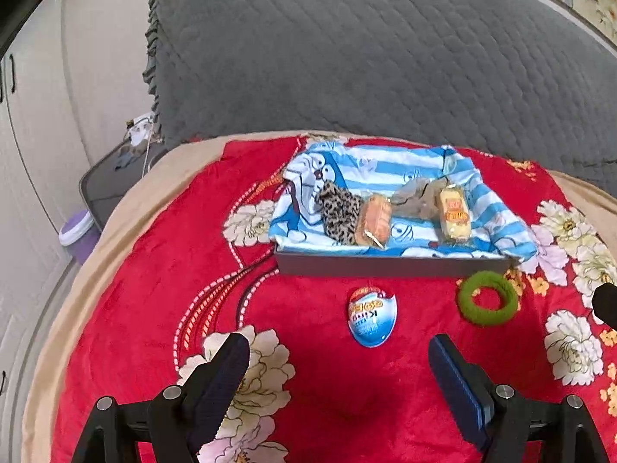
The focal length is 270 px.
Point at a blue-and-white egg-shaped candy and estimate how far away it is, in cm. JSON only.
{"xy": [372, 317], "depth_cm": 25.1}
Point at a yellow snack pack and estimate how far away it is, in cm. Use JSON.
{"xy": [452, 215], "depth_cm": 33.5}
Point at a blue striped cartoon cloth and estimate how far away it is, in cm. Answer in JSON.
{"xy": [380, 172], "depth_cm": 45.5}
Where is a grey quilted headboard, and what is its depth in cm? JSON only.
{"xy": [389, 64], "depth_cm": 52.2}
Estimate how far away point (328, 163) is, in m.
0.440
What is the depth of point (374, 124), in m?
0.629
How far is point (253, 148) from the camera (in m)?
0.531
